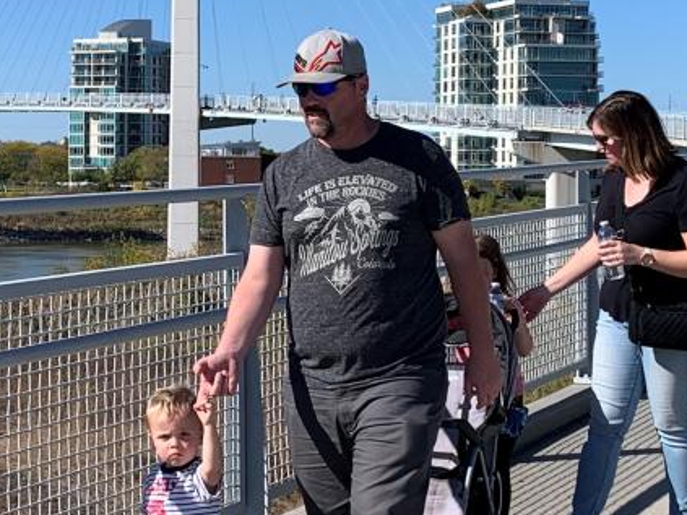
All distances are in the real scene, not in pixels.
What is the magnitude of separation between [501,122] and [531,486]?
6098 cm

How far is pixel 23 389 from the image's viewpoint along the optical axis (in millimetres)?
4177

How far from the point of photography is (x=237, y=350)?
3713mm

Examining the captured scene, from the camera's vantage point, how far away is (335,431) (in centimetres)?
370

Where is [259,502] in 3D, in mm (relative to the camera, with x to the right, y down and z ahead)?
(-276, 799, 5167)

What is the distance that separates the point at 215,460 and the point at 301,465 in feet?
0.75

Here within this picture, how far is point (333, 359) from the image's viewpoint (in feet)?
12.0

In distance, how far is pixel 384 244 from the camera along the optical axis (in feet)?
11.8

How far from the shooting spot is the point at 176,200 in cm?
484

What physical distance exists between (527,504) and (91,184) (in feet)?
203

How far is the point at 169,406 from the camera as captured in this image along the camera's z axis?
3756 mm

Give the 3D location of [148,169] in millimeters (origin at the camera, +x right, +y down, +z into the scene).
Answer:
(-9215, -4146, 74517)

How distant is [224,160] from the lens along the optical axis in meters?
51.8

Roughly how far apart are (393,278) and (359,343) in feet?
0.55

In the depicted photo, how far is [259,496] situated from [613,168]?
1.56 metres

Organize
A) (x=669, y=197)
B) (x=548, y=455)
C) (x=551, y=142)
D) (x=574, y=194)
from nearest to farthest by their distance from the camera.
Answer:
1. (x=669, y=197)
2. (x=548, y=455)
3. (x=574, y=194)
4. (x=551, y=142)

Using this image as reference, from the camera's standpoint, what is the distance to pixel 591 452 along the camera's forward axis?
5217 millimetres

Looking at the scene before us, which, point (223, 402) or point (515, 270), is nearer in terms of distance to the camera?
point (223, 402)

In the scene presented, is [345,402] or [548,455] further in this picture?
[548,455]

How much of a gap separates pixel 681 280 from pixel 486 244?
2.10ft

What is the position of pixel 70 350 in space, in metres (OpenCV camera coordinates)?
(-0.73, 0.25, 4.22)

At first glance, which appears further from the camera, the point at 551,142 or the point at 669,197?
the point at 551,142

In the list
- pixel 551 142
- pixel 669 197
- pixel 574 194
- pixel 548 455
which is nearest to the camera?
pixel 669 197
